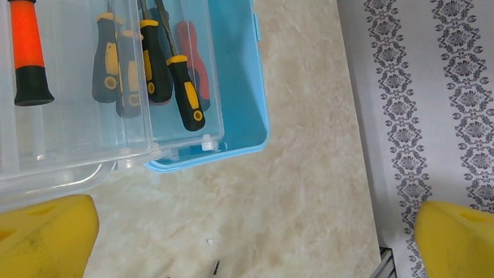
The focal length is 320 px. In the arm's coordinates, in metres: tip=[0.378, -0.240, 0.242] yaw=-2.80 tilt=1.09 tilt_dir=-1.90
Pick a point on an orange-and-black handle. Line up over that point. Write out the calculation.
Orange-and-black handle: at (33, 93)
Spot straight below the gripper: (23, 202)
Offset right in the image ~ -0.038 m (as if seen from straight overhead; perspective puts the point's pixel right of the landing spot)
Offset up in the image ~ 0.049 m
Image right, in the arm's axes = (cos(yaw), sin(yaw)) = (cos(-2.80), sin(-2.80)) = (-0.942, -0.335)
Image up, in the arm's axes = (-sin(yaw), cos(yaw)) = (0.335, -0.942)
Move = offset right * image right + offset up * image up = -0.038 * (-0.942, -0.335) + 0.049 * (0.335, -0.942) = (0.052, -0.033) m
Target = tip + move = (0.378, -0.240) + (0.052, -0.033) = (0.430, -0.273) m
Distance to move = sqrt(0.052**2 + (-0.033)**2) = 0.062 m
Lined up before the move (within 0.02 m)? 0.062 >= 0.02, so no
